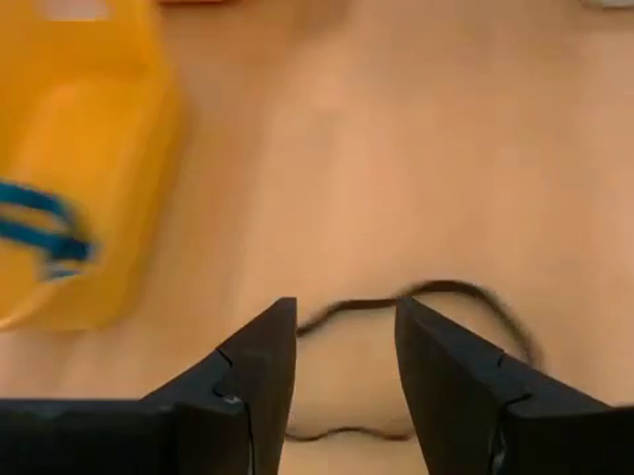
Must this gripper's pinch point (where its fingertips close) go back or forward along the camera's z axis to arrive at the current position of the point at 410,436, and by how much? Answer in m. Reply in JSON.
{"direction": "forward", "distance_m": 0.093}

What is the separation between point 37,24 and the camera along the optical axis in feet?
0.898

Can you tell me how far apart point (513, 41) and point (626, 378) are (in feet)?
0.662

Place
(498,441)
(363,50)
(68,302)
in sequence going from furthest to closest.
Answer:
(363,50) → (68,302) → (498,441)

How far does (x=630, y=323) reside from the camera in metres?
0.204

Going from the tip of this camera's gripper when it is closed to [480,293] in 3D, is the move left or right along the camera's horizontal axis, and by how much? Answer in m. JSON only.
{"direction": "right", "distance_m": 0.075}

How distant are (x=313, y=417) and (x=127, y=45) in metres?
0.257

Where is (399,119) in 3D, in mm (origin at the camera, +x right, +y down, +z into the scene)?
(50, -72, 263)

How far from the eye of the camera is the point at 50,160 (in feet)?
0.970

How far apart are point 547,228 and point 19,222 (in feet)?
1.045

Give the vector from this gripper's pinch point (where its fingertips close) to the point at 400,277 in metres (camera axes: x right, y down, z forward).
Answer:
(0.036, 0.001, 0.120)

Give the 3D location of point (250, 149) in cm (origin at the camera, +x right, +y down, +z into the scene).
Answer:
(-4.3, -5.6, 27.4)

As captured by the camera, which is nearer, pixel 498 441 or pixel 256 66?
pixel 498 441

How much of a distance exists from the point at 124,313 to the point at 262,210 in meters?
0.101

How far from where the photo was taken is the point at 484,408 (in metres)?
0.064

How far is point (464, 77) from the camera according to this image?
10.46 inches

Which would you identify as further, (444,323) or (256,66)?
(256,66)

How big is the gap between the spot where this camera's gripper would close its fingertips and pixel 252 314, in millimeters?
136

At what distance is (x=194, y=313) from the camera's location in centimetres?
24.2

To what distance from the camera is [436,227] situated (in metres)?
0.236

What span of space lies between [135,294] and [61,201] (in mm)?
86

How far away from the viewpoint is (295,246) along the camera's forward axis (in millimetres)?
246

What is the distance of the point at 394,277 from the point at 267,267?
7.1 centimetres

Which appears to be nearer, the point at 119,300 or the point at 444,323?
the point at 444,323

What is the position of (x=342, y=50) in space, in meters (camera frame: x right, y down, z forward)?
(0.017, -0.126, 0.288)

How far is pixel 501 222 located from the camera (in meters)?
0.231

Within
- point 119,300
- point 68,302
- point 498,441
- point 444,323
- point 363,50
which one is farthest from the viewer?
point 363,50
